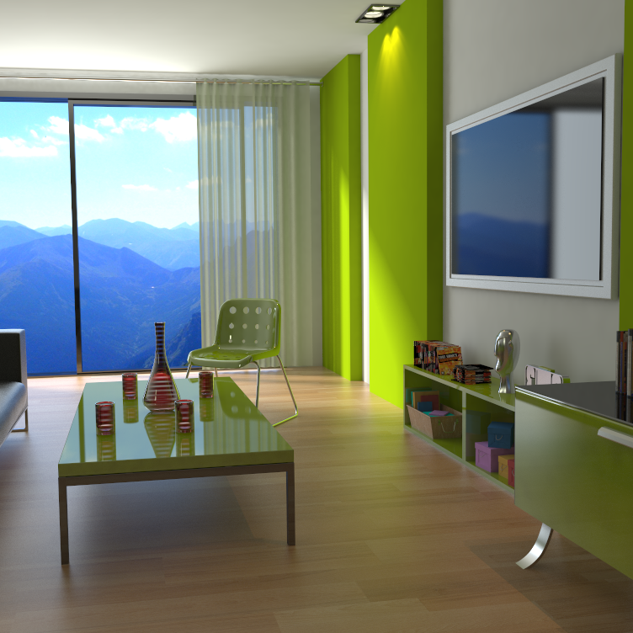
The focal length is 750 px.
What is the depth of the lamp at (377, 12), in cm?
497.0
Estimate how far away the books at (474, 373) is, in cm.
379.8
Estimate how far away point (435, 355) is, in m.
4.123
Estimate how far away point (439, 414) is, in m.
4.163
